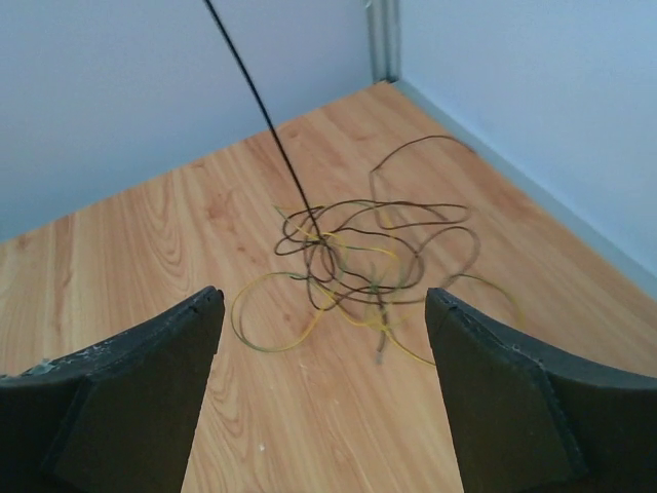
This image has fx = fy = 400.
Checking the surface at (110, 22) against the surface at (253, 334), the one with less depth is the surface at (253, 334).
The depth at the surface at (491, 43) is three hundred eighty-two millimetres.
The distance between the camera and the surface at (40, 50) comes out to four hundred nine millimetres.
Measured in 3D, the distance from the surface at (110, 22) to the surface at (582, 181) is four hundred ninety-one millimetres.
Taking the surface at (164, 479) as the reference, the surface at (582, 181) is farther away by two hundred forty-nine millimetres.
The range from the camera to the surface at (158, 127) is five hundred seven millimetres.
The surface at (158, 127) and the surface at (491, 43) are three hundred ninety-six millimetres apart.
